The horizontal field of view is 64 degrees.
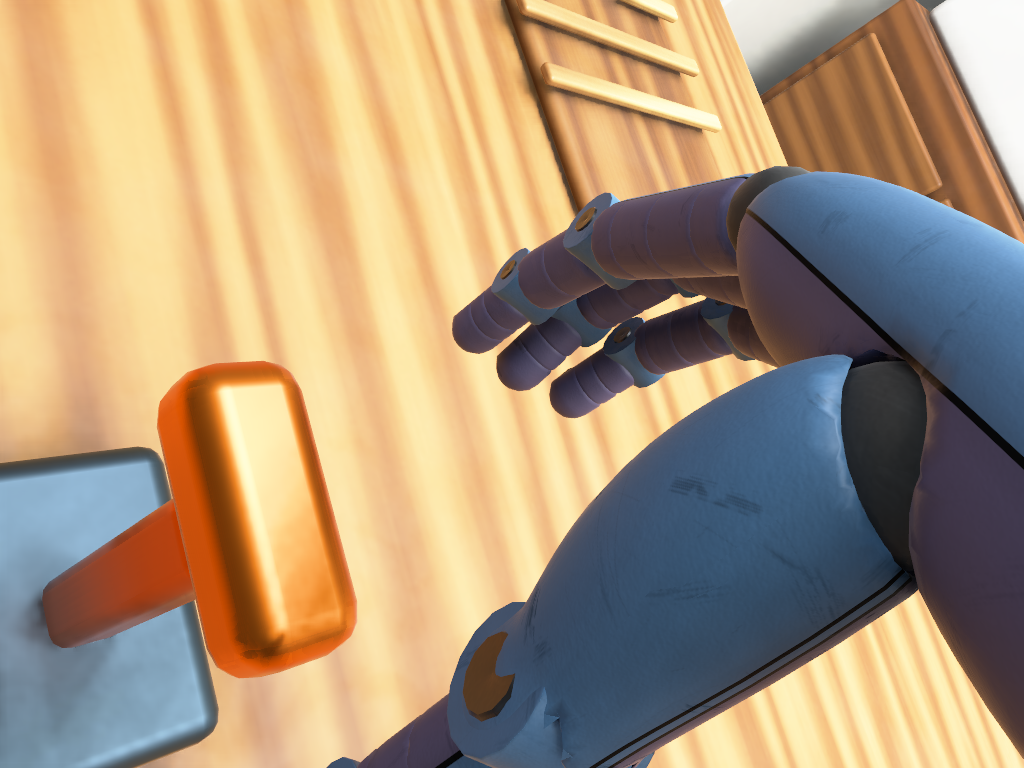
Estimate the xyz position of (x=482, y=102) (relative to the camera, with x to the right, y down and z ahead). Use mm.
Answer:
(-19, -179, 524)

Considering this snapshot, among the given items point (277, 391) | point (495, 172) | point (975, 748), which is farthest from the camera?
point (975, 748)

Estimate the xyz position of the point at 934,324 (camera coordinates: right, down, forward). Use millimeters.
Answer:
(43, -6, 84)

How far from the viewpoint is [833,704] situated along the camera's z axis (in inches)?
21.53

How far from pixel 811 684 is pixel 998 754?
0.276 m

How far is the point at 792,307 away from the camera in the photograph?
105mm

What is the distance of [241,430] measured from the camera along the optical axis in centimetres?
15.4

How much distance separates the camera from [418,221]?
44.6 cm

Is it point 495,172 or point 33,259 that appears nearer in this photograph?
point 33,259

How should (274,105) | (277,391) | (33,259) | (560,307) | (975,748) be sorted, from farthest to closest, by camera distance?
1. (975,748)
2. (274,105)
3. (33,259)
4. (560,307)
5. (277,391)

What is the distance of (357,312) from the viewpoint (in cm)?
39.5

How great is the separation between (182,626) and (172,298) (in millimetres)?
140

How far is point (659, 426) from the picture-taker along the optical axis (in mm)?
527

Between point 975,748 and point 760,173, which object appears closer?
point 760,173

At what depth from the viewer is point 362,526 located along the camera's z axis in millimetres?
354

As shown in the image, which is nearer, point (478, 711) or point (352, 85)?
point (478, 711)

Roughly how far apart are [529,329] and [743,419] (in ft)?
0.461

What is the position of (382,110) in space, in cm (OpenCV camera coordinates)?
(-7.2, -15.2, 45.8)

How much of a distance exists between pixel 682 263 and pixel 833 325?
0.058m

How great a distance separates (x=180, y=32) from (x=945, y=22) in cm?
147.0

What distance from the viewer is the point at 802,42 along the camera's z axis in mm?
1675

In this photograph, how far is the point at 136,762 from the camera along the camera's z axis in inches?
9.21
